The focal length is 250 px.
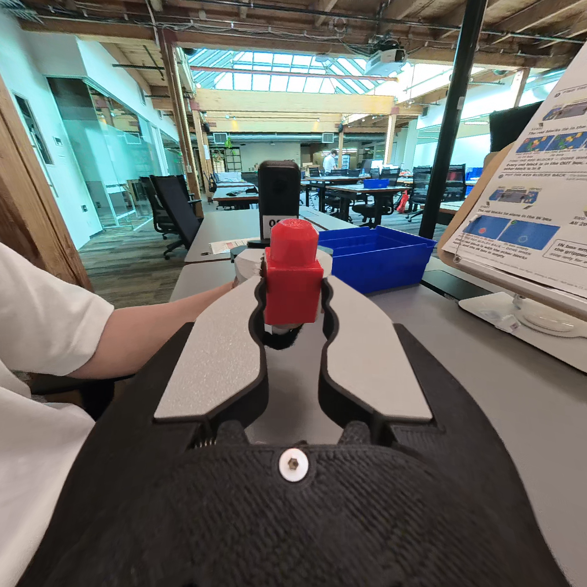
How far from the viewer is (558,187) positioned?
35.0cm

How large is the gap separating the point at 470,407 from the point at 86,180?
19.928ft

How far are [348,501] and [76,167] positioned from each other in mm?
5905

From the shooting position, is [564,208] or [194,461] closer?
[194,461]

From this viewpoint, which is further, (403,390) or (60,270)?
(60,270)

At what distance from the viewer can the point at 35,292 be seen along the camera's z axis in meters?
0.287

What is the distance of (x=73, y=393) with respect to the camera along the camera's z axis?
0.407m

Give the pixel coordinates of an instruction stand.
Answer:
[524,222]

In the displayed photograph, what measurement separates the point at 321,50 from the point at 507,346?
597.6 centimetres

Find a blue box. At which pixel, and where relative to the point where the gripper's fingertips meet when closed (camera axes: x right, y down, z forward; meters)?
[378, 260], offset (0.175, -0.061, 0.366)

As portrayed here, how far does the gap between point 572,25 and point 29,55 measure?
8.896 meters

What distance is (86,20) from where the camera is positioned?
11.341 feet

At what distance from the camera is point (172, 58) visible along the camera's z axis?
394.0 cm

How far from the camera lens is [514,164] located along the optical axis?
1.348 feet

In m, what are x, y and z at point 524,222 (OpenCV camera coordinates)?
(0.350, -0.108, 0.373)

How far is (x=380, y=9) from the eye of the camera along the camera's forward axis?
13.373 ft

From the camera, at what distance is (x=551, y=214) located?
13.71 inches

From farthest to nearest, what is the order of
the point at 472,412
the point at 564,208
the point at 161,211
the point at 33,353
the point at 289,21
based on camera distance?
the point at 289,21, the point at 161,211, the point at 564,208, the point at 33,353, the point at 472,412

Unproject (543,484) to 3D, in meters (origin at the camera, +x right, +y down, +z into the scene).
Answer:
(0.218, 0.167, 0.215)
